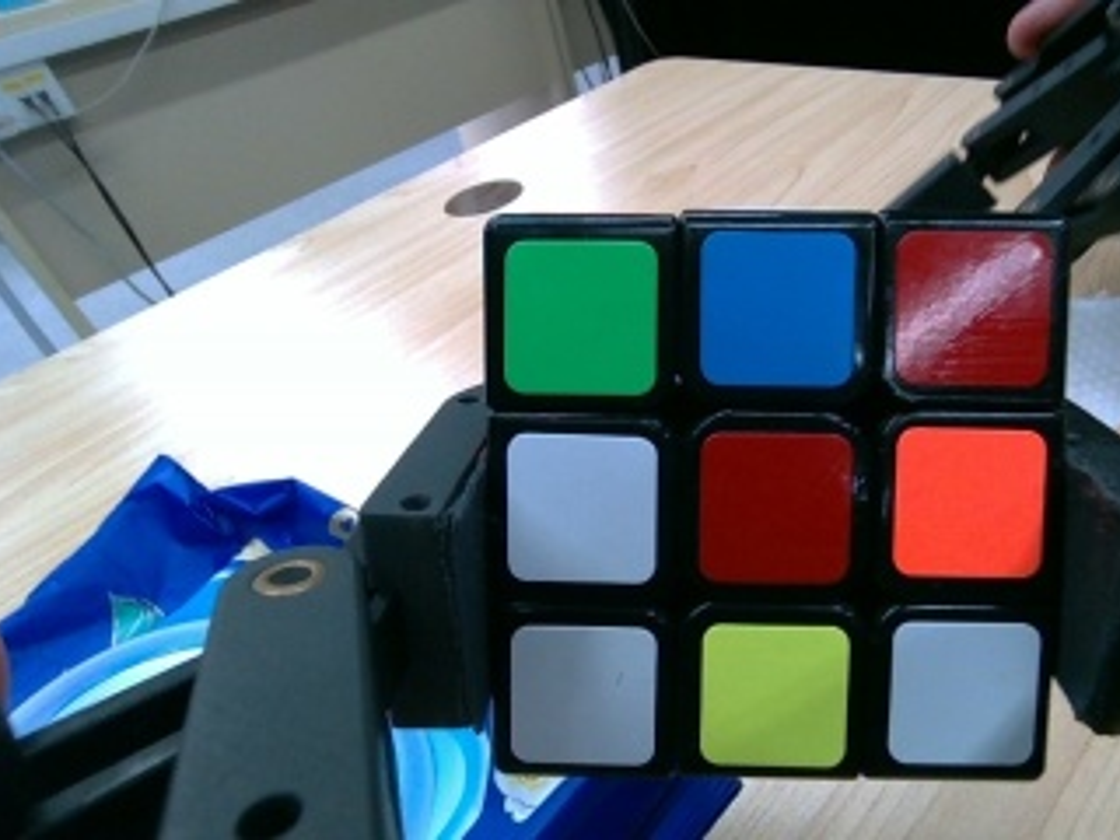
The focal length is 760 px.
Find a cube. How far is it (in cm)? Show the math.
Position in the image: (775, 509)
Opposite edges: (488, 489), (1058, 496)
Size in pixels = sqrt((1058 - 488)^2 + (496 - 489)^2) = 570 px
Real size: about 6.0 cm
Depth = focal length * real size / size in pixels = 760 * 6.0 / 570 = 8.0 cm
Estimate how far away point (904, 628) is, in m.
0.079
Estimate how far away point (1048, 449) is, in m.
0.079
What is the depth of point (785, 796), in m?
0.164
